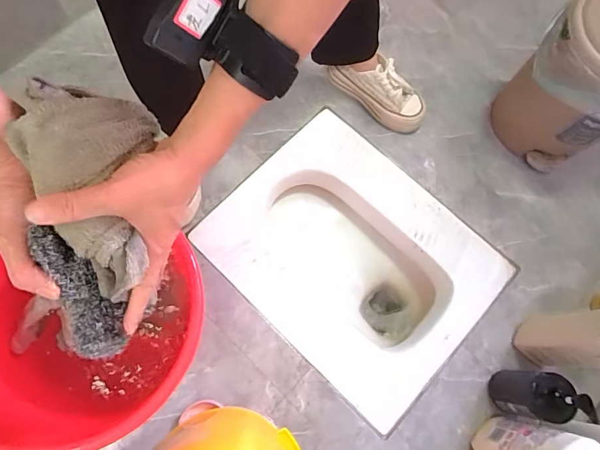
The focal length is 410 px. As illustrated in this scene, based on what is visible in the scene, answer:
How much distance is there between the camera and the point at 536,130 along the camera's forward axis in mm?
874

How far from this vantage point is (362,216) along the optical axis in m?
0.900

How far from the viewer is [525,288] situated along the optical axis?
852 millimetres

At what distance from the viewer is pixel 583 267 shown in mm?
859

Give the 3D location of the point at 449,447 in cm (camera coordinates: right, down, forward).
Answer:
(26.7, 40.1, 75.3)

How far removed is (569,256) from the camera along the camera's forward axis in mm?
870

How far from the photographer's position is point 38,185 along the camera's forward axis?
0.262 meters

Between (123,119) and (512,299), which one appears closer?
(123,119)

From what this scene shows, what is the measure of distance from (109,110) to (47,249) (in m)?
0.105

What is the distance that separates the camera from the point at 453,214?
2.870 feet

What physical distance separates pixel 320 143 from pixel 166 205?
0.645m

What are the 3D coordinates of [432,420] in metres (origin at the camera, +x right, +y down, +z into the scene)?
(0.237, 0.352, 0.750)

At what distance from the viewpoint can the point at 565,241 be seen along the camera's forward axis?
0.875m

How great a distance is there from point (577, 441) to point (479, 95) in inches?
27.95

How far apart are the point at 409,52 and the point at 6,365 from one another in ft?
3.253

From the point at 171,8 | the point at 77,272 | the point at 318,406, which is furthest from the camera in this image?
the point at 318,406

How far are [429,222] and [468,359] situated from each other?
0.898 feet

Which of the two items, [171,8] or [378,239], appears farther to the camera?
[378,239]

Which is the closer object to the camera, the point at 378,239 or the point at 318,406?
the point at 318,406

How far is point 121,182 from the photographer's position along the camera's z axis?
0.264 metres

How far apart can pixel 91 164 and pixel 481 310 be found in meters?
0.772

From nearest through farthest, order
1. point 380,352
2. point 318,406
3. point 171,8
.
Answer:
point 171,8, point 318,406, point 380,352

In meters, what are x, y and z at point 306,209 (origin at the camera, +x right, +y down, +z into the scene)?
(0.013, -0.034, 0.917)
